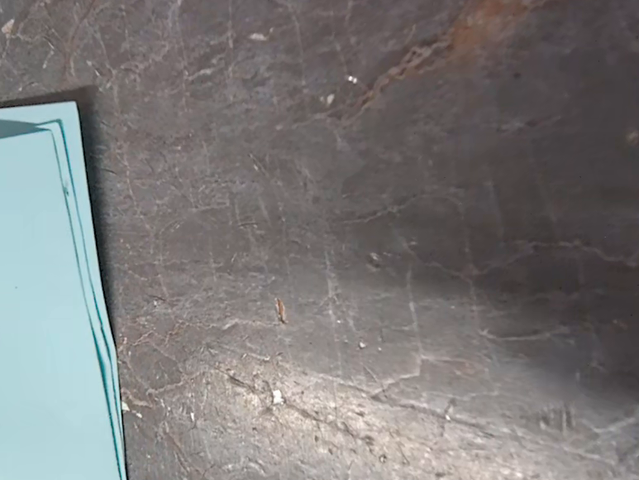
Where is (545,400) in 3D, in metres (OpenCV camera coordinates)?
(0.051, 0.035, 0.133)

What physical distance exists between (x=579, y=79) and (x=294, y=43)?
64 mm

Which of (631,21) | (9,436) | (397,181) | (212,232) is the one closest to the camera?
(631,21)

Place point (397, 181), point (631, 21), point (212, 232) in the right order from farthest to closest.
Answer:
point (212, 232) → point (397, 181) → point (631, 21)

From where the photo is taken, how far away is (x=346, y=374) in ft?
0.498

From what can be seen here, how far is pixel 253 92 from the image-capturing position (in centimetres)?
15.1

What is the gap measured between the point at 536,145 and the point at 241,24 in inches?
3.06

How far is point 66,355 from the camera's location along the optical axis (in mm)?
190

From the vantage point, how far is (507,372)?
0.136 m

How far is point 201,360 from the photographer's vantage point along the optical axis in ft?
0.560

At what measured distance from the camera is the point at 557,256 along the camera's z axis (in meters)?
0.129

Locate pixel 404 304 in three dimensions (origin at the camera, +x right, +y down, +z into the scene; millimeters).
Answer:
(20, 15, 143)

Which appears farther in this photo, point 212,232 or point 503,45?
point 212,232

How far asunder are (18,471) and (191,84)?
16.2 cm

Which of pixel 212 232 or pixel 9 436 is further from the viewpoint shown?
pixel 9 436

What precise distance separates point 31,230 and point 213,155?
78 millimetres

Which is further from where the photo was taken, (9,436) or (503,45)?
(9,436)

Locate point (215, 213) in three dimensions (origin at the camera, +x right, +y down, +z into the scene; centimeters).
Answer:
(-3.1, -0.7, 16.1)

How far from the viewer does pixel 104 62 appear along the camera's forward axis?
169mm

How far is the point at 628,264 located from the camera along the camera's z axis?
12.4 cm

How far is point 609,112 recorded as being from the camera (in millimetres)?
122

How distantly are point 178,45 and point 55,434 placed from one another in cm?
14.1

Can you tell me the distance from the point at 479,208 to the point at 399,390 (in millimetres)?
48
